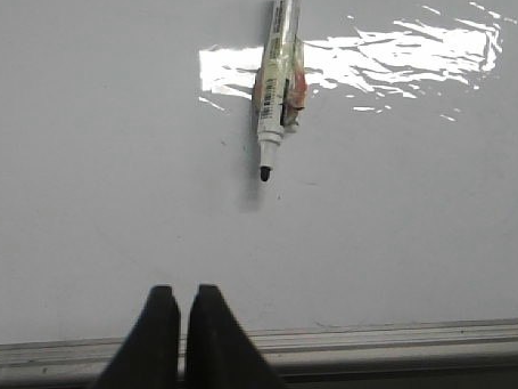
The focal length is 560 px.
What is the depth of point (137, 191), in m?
0.31
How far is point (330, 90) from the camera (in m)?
0.33
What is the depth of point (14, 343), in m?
0.29
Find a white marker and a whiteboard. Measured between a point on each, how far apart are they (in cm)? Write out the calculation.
White marker: pixel (277, 72), depth ≈ 30.9 cm
Whiteboard: pixel (39, 157), depth ≈ 32.1 cm
Gap in the image plane ≈ 14.2 cm
Depth gap = 32.1 − 30.9 = 1.2 cm
Straight-line distance = √(gap in the image plane² + depth gap²) = √(14.2² + 1.2²) = 14.3 cm
